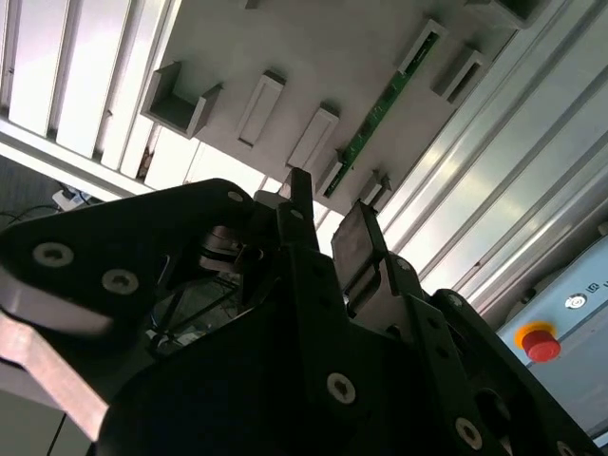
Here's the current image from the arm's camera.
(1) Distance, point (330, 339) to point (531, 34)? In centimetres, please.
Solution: ~28.6 centimetres
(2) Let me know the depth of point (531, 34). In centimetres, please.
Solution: ~25.9 centimetres
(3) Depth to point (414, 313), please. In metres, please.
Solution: ~0.097 metres
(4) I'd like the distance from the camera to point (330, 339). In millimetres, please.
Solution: ~75 millimetres
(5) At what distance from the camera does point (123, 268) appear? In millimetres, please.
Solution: ~73 millimetres
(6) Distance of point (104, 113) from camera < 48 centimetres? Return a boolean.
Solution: true
